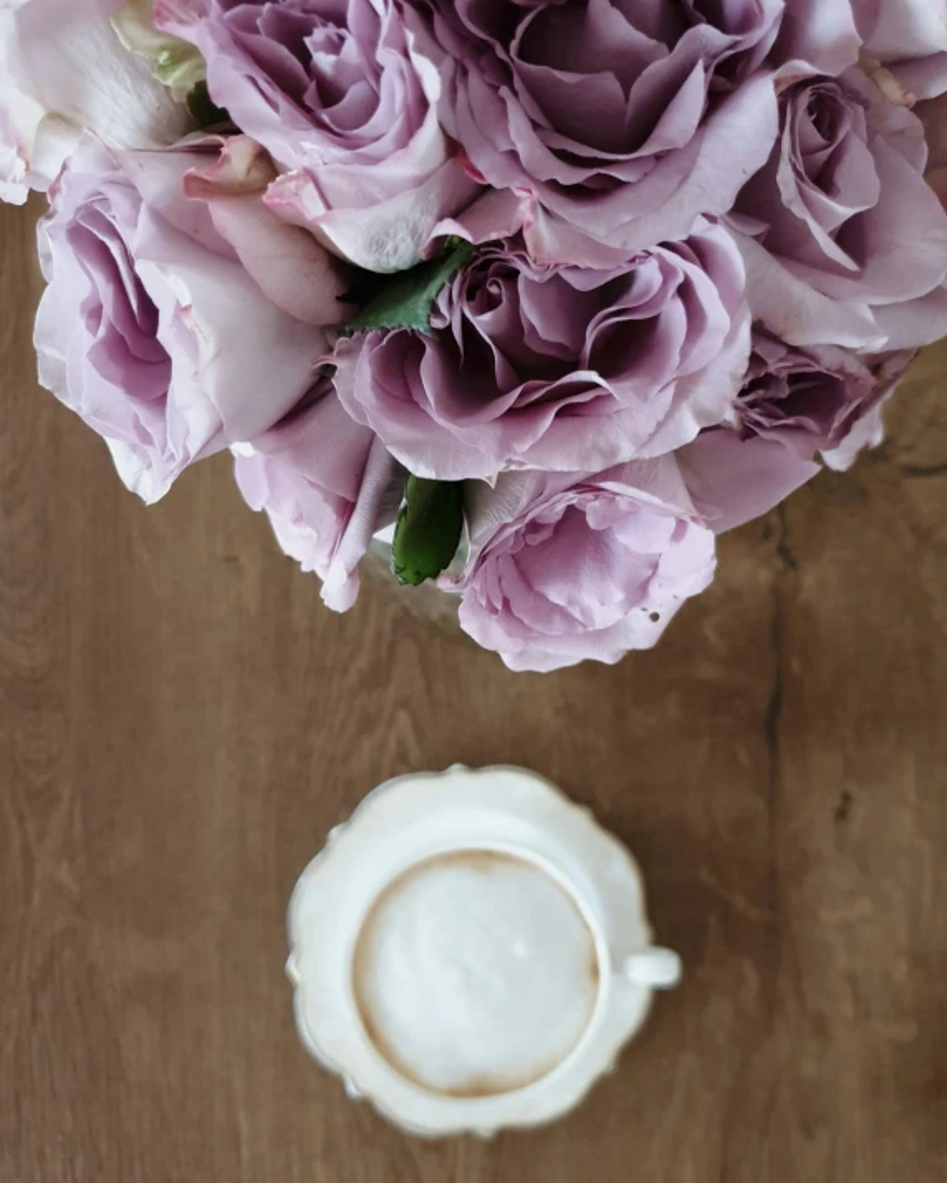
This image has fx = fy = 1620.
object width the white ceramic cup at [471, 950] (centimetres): 12.0
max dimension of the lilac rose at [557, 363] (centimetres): 8.7
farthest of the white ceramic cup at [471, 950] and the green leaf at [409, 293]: white ceramic cup
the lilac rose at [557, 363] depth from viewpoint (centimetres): 35.6
